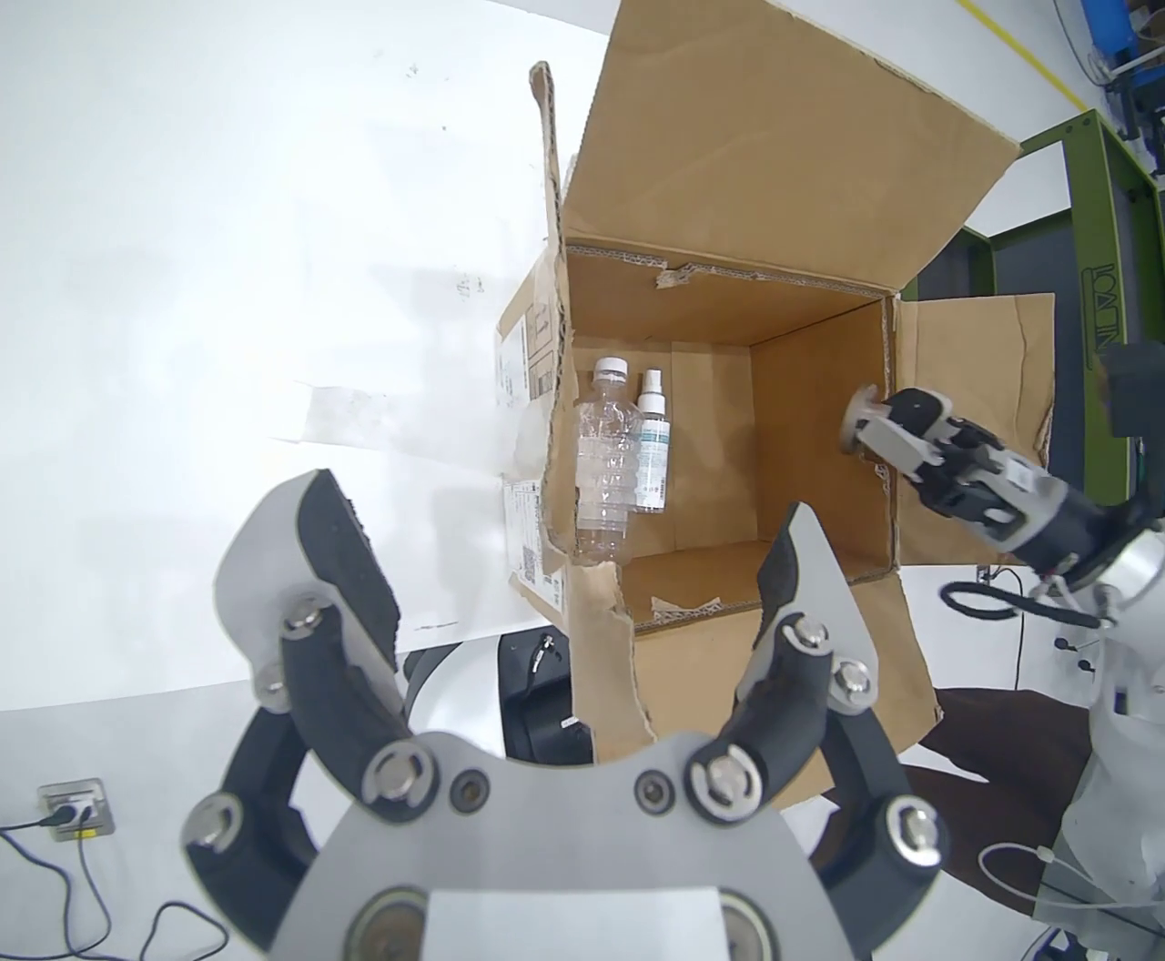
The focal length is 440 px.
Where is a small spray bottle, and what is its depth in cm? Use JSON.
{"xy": [657, 431], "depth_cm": 39.4}
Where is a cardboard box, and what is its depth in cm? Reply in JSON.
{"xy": [762, 181], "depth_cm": 24.2}
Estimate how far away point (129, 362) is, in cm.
29.1
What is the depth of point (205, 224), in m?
0.305
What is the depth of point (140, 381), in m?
0.295
